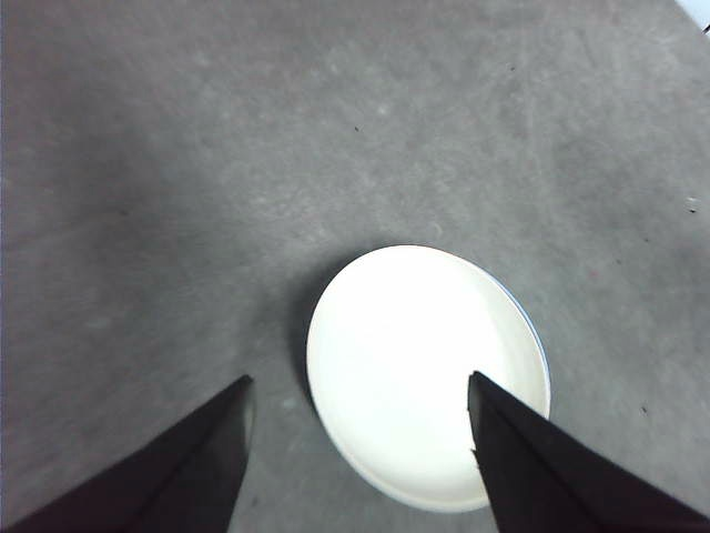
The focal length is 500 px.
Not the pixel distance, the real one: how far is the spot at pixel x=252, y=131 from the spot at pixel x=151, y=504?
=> 0.426 meters.
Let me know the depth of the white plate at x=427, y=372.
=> 0.412 meters.
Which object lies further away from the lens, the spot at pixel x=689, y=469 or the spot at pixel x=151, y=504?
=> The spot at pixel x=689, y=469.
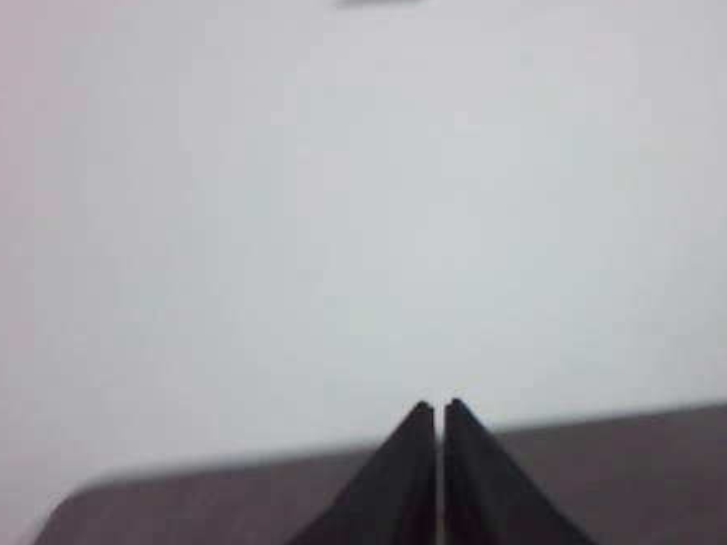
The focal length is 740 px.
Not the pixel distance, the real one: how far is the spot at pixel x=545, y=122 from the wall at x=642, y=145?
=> 0.102 meters.
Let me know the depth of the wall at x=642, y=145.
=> 0.708 meters.
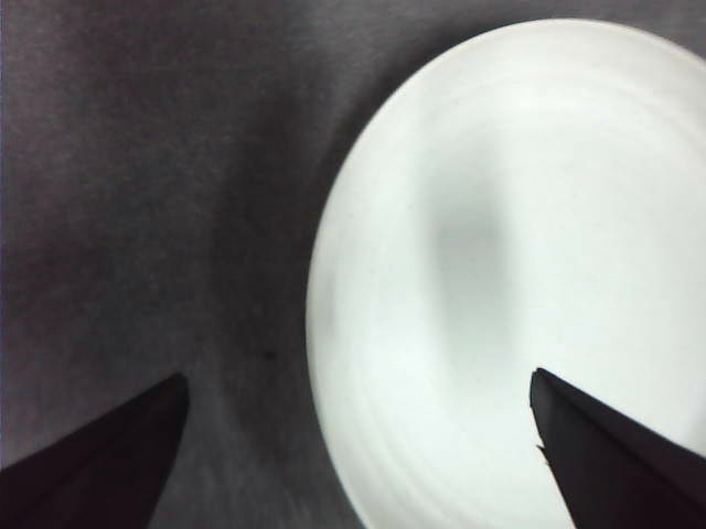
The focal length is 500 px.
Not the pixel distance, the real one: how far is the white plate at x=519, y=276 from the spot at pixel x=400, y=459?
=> 0.081 meters.
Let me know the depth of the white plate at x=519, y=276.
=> 0.193 meters.
